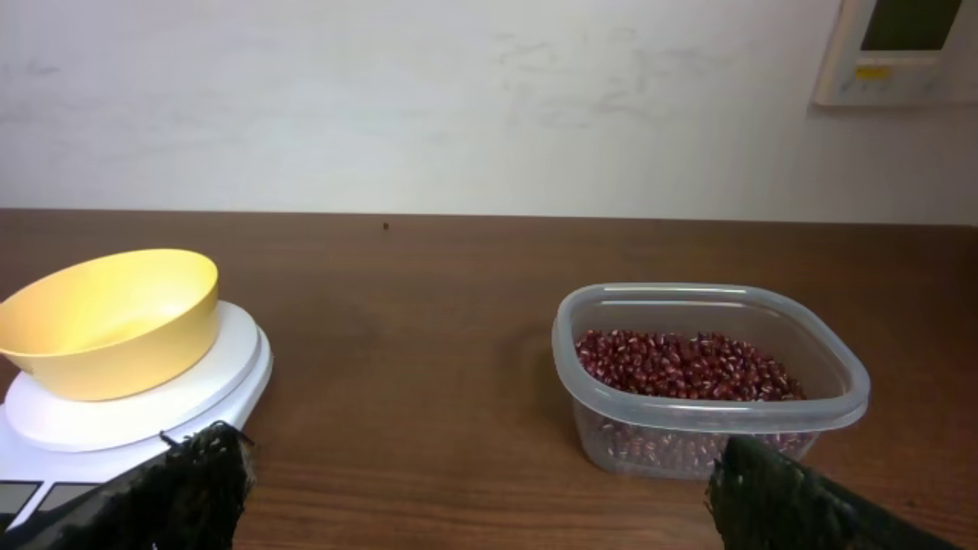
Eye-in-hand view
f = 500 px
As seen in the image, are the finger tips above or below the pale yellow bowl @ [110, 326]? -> below
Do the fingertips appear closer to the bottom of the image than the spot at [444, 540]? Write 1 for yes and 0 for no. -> 0
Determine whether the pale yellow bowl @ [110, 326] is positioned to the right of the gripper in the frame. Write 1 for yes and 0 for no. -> 0
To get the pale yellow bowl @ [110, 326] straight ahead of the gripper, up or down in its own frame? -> down
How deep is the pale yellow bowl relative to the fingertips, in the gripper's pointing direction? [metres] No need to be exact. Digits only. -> 0.22
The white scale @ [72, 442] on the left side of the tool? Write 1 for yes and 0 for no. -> 1
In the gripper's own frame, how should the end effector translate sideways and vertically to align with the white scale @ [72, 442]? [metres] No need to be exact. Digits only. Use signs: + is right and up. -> [-0.23, -0.13]
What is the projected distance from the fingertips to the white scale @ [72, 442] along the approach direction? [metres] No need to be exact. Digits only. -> 0.14
